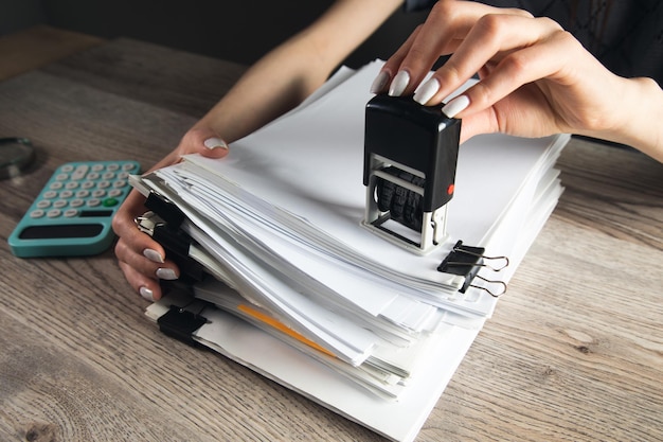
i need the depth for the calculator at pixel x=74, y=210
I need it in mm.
roughly 614 millimetres
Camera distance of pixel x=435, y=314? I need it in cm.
roughly 46.9 centimetres
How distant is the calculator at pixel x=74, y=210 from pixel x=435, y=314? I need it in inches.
roughly 10.6 inches
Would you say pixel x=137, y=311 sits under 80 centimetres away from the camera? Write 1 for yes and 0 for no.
1
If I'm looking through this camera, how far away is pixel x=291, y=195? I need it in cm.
roughly 51.9 centimetres
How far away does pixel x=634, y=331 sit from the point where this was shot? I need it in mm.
roughly 526 millimetres
